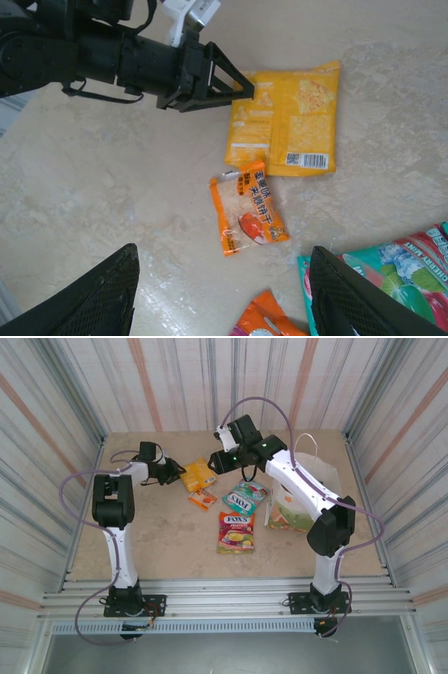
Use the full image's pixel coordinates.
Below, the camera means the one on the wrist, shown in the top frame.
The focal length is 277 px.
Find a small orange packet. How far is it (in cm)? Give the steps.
Position in the image: (249, 210)
Opposite edges: (236, 171), (256, 243)
Size in the image = sqrt((256 - 236)^2 + (243 - 171)^2) = 75 px
Real size: about 8.8 cm
Depth = focal length * real size / size in the image = 277 * 8.8 / 75 = 32.5 cm
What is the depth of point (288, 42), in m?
0.383
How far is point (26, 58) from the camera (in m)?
0.211
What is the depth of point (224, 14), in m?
0.430
